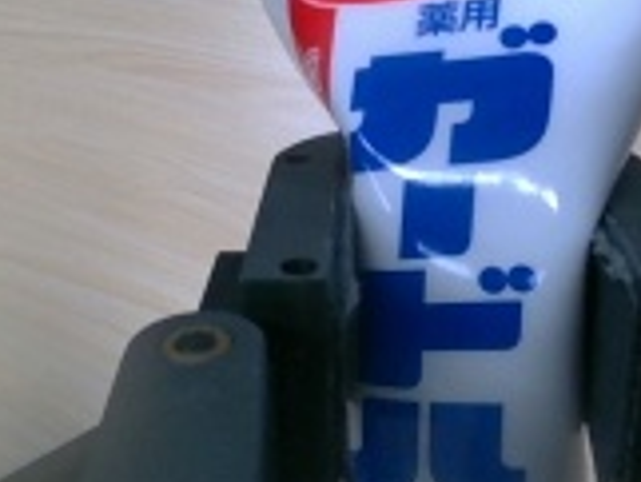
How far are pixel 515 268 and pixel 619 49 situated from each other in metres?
0.024

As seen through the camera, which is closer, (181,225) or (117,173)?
(181,225)

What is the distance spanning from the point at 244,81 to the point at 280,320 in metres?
0.333

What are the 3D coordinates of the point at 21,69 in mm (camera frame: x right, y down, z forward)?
(-148, -86, 433)

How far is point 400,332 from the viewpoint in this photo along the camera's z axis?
0.291 ft

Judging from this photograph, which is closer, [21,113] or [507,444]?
[507,444]

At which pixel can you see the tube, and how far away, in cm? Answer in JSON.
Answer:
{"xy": [467, 272], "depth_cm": 8.6}

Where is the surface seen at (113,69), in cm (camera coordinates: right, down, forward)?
(-10.0, -8.4, 42.1)

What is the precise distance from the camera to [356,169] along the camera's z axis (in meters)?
0.089

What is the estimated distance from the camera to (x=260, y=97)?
38.8cm

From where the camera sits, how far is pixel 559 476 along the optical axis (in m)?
0.090

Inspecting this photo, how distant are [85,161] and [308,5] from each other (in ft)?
0.996

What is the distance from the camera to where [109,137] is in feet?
1.260

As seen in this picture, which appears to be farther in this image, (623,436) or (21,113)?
(21,113)

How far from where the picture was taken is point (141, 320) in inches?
12.15

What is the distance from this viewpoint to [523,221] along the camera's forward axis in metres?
0.085

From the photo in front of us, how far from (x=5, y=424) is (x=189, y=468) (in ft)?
0.817

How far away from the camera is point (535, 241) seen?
3.34 inches
